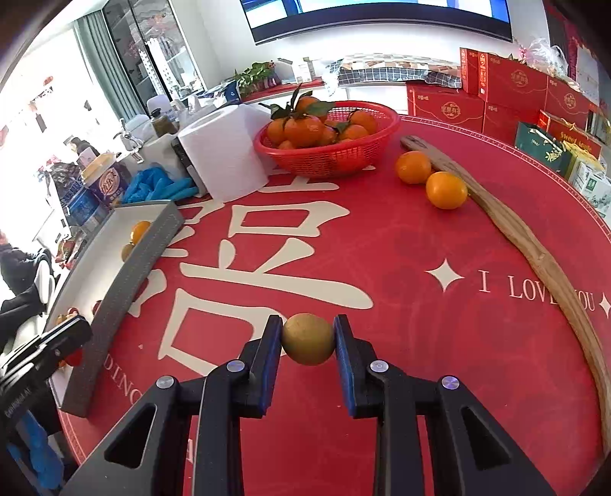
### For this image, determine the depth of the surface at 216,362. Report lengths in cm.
14.7 cm

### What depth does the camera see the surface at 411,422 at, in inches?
1.9 in

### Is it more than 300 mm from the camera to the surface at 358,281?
No

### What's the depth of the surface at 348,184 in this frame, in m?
0.232 m

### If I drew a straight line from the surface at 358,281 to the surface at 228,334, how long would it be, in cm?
10.0 cm

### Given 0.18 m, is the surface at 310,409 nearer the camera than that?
Yes

